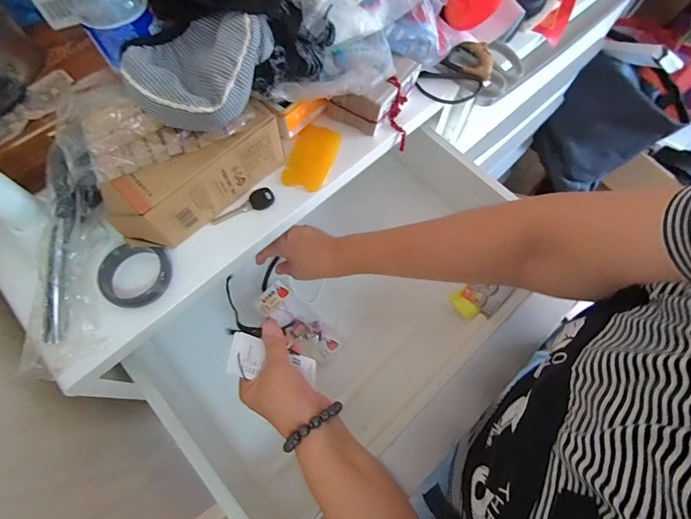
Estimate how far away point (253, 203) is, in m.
0.427
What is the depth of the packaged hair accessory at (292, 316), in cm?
53.9
